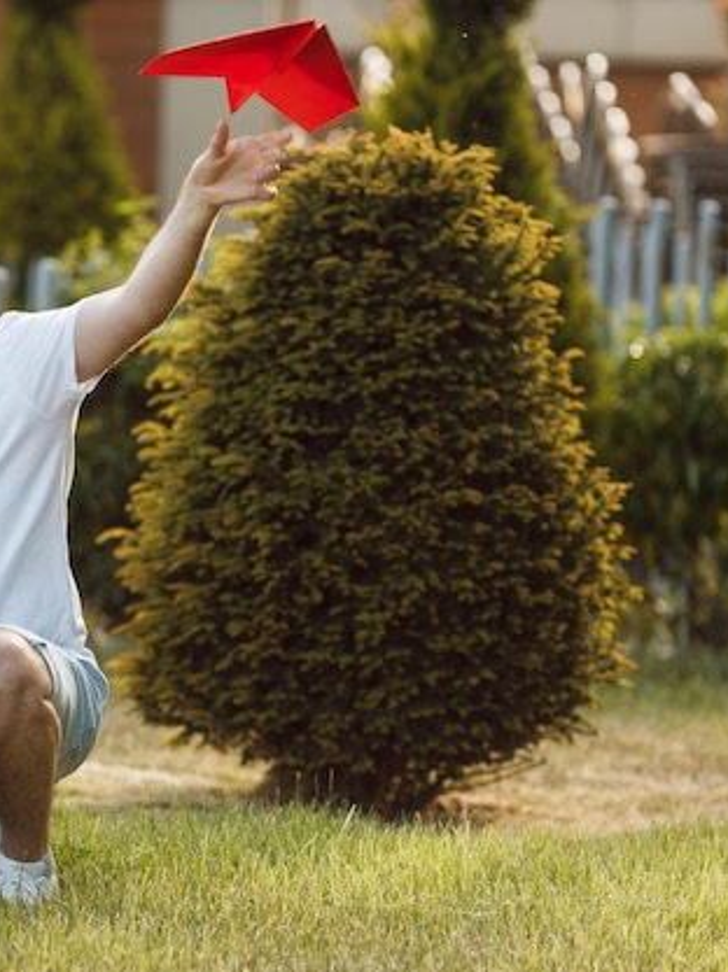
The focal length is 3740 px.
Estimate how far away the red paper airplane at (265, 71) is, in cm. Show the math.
Edges: (141, 73), (330, 33)
Actual size: about 35.2 cm
Apparent size = sqrt((330 - 141)^2 + (73 - 33)^2) = 193 px
Distance from the camera = focal length * actual size / apparent size = 3740 * 35.2 / 193 = 682.1 cm
